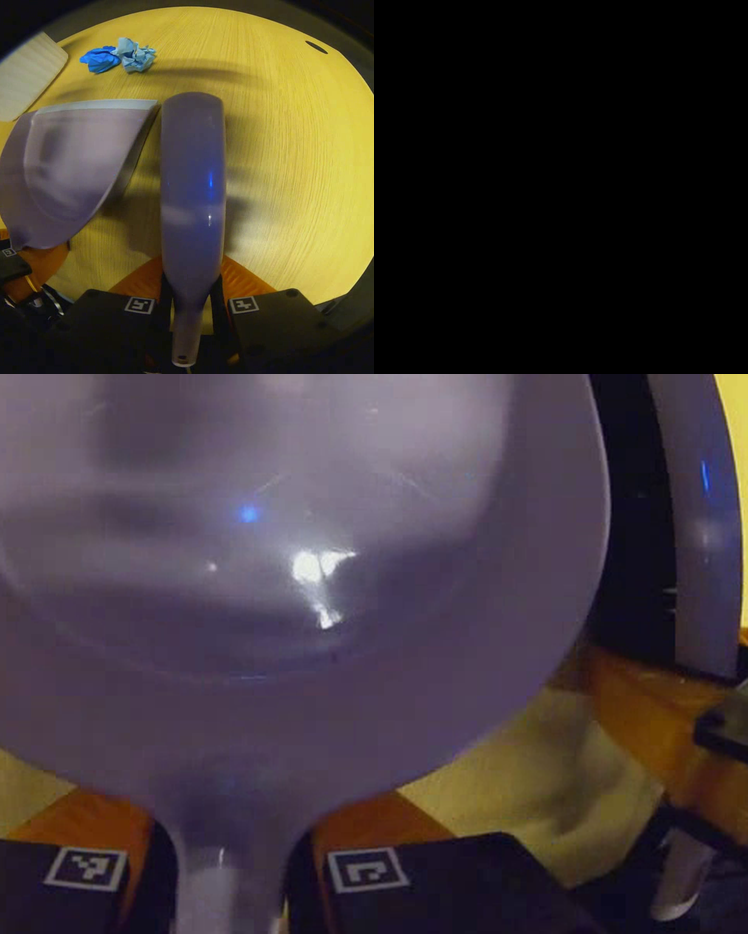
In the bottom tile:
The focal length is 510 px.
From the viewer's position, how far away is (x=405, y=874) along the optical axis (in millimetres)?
83

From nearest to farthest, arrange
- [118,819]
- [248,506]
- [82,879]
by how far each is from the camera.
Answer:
[82,879], [118,819], [248,506]

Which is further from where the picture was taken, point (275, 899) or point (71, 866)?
point (275, 899)

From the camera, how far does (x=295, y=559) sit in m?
0.138

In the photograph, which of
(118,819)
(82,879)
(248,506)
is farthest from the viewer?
(248,506)

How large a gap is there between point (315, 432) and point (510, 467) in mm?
63

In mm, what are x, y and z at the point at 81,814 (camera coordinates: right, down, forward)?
(-61, 45, 93)

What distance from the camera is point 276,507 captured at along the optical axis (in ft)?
0.434

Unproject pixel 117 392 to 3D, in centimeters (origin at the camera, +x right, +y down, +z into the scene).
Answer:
(-7.0, -8.4, 10.7)

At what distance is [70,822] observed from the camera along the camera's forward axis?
9.0 centimetres

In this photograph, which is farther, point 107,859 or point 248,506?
point 248,506

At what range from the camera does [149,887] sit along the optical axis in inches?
3.08

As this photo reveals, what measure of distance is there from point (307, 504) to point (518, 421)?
0.254 feet

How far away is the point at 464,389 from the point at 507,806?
20.1cm

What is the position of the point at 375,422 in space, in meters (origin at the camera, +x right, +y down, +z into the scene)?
(0.004, -0.076, 0.131)

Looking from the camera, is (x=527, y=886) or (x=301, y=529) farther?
(x=301, y=529)

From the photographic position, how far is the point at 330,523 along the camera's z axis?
0.453 ft

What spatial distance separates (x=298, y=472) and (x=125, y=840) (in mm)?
117

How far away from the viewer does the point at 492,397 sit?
5.44 inches

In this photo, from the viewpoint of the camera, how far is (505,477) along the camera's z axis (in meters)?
0.145

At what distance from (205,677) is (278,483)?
0.223ft

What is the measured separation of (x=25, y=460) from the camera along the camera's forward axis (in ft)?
0.348

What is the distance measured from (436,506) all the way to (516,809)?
0.171 metres
